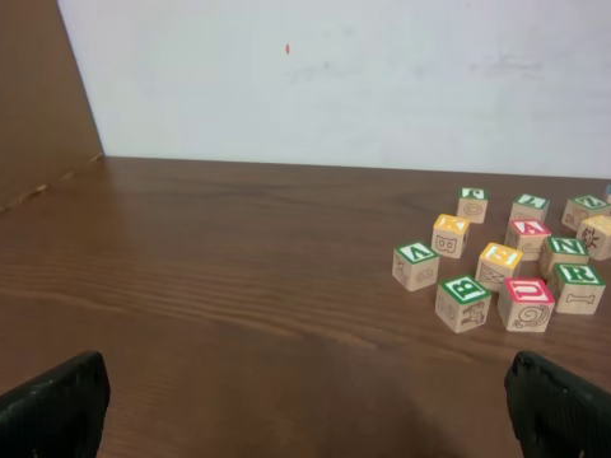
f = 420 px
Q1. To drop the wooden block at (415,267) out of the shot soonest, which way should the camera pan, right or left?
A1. left

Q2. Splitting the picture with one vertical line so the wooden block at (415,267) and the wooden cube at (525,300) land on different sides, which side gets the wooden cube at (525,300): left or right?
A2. right

